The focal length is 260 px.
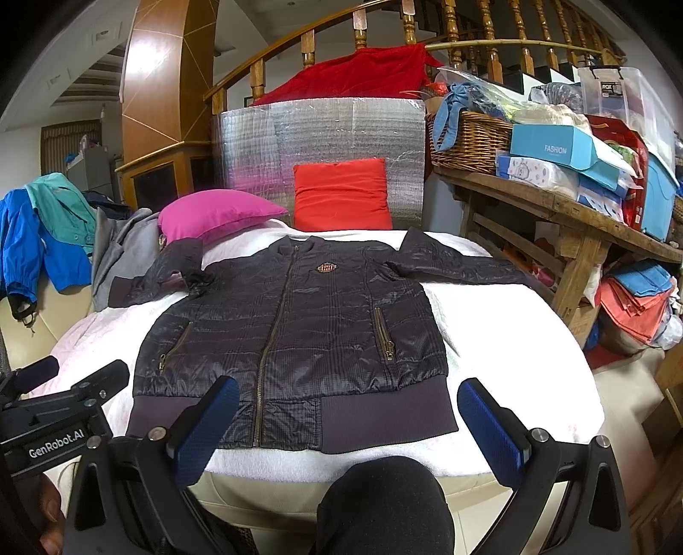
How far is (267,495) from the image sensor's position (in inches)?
9.81

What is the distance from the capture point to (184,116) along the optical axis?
2.490 feet

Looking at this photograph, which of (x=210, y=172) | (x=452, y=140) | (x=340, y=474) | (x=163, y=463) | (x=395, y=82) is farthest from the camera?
(x=210, y=172)

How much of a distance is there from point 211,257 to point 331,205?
1.656 ft

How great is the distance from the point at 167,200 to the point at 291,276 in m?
0.865

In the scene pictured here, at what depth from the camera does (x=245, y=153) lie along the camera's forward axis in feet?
3.367

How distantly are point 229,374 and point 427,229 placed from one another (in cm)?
120.6

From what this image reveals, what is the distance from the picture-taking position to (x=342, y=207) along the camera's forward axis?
0.992 metres

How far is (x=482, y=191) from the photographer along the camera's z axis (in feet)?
2.388

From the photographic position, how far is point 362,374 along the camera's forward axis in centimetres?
31.3

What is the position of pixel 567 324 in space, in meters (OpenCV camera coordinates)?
(0.655, 0.068, 0.564)

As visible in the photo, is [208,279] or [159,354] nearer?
[159,354]

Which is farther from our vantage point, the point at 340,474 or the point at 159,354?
the point at 159,354

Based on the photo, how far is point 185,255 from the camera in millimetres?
539

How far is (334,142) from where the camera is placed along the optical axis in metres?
1.022

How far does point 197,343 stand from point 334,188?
2.843 feet

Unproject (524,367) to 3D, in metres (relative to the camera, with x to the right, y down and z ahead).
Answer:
(0.287, 0.105, 0.340)

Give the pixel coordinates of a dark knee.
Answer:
(383, 504)
